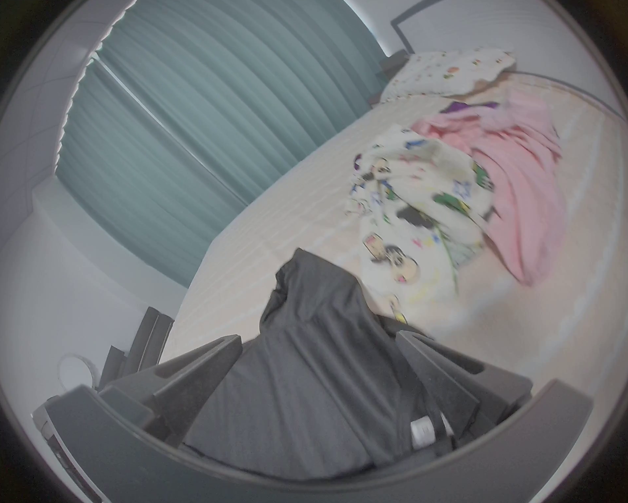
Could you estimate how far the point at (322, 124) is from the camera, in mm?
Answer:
1180 mm
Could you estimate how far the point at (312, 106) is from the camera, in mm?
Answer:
1077 mm
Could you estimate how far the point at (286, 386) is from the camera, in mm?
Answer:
182 mm
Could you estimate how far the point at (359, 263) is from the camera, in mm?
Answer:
243 mm
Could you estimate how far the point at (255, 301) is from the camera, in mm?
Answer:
353 mm
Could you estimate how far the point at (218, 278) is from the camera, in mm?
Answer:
625 mm
